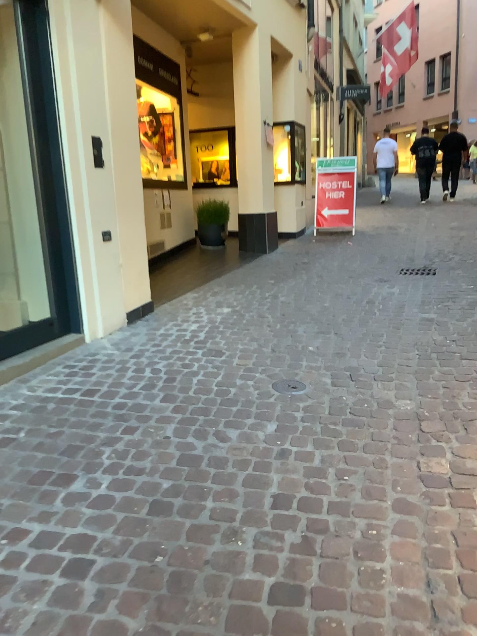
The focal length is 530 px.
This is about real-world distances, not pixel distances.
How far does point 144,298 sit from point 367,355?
1969mm

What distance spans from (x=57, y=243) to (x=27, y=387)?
1.09 metres

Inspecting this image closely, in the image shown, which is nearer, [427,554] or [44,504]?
[427,554]

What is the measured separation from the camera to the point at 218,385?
9.73 feet

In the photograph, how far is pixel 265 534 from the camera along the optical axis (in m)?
1.75

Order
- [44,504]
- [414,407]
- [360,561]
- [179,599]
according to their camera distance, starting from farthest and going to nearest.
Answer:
[414,407]
[44,504]
[360,561]
[179,599]

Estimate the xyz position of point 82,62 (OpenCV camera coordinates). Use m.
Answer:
(-1.04, -1.67, 3.53)

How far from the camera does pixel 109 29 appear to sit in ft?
12.3

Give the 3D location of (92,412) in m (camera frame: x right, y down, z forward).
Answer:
(-0.74, 0.51, 2.66)

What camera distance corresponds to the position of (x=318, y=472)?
2098 mm

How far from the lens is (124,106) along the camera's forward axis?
157 inches

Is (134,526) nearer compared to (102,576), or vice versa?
(102,576)

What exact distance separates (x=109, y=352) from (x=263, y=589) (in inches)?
88.8

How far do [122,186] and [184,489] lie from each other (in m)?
2.66

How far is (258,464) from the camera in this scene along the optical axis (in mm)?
2166

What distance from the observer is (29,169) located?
3.58 meters

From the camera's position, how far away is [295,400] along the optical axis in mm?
2748

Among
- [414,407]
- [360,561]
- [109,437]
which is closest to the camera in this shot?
[360,561]

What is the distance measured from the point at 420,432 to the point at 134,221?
276cm

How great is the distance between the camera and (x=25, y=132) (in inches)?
139

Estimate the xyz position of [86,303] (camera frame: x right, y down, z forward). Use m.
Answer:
(-1.05, -0.06, 3.68)

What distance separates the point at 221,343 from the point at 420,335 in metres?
1.38
